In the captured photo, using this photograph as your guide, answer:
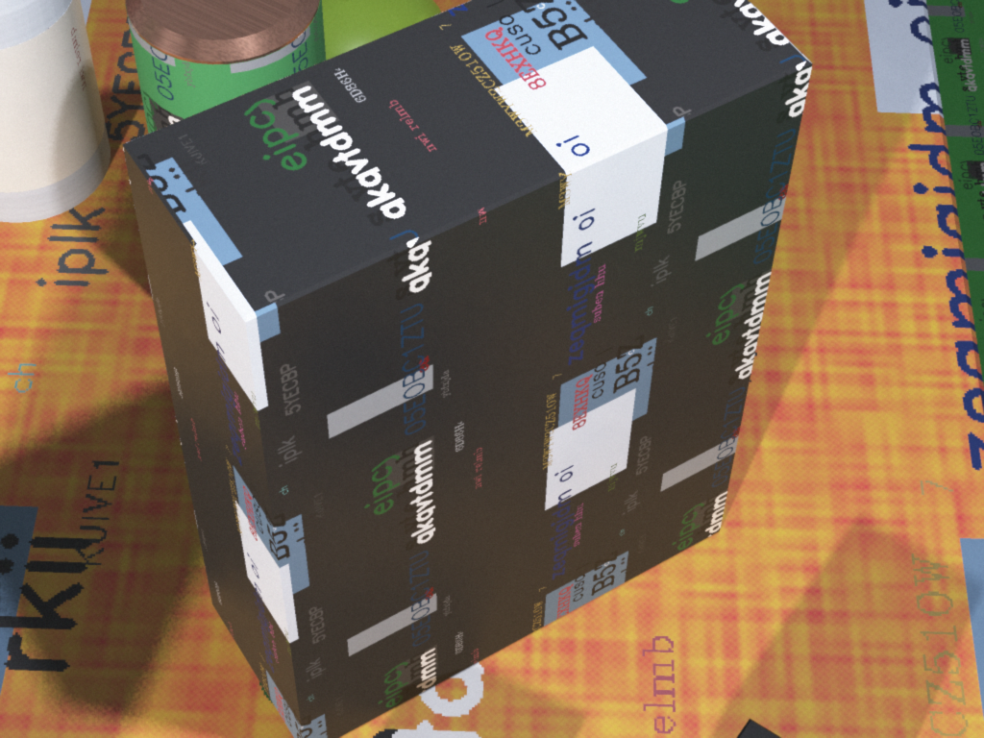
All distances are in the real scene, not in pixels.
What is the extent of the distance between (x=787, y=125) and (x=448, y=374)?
95 mm

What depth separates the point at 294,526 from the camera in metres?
0.452

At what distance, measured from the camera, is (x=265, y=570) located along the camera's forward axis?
1.565 ft

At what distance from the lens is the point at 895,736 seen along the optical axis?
547 millimetres

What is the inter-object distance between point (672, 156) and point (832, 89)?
288mm

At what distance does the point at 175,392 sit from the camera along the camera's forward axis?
0.481m

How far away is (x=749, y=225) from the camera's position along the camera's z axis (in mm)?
468

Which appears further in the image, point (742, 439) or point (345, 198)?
point (742, 439)

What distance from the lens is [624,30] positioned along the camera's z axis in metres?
0.438

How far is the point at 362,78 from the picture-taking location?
0.427 metres

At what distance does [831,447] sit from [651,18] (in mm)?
207

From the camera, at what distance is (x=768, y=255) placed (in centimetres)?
48.3

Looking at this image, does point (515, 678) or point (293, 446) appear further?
point (515, 678)

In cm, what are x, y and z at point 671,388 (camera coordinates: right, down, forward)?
(4.6, 0.5, 50.5)

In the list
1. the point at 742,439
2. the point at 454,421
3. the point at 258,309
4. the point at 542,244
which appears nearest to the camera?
the point at 258,309

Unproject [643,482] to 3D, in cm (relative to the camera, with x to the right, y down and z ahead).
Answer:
(4.1, 3.1, 53.5)

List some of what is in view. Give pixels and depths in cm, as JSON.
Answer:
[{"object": "box", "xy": [464, 326], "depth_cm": 43.1}]

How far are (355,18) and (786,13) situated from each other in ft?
0.594
